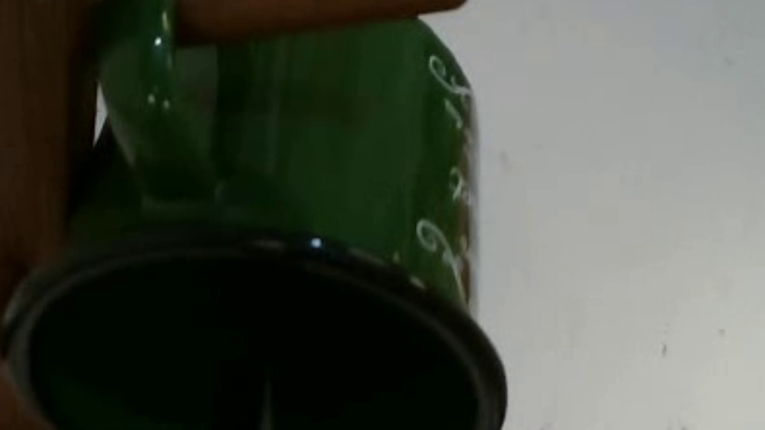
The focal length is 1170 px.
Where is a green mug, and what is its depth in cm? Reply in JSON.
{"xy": [277, 204], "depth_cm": 18.7}
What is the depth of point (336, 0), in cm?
17.4
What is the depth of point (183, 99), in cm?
18.5
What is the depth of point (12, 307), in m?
0.203
